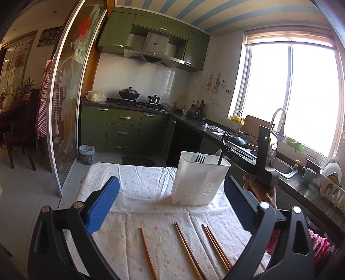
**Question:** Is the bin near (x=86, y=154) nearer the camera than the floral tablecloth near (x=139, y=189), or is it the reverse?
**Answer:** the floral tablecloth

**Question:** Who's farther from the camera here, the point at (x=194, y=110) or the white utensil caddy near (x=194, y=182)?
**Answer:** the point at (x=194, y=110)

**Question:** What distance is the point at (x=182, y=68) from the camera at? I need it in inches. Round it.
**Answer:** 87 inches

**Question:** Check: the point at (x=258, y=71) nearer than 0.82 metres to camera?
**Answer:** no

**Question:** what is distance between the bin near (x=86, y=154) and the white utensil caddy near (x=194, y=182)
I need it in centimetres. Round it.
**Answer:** 163 centimetres

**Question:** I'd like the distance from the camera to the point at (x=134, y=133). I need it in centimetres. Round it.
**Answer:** 187 centimetres

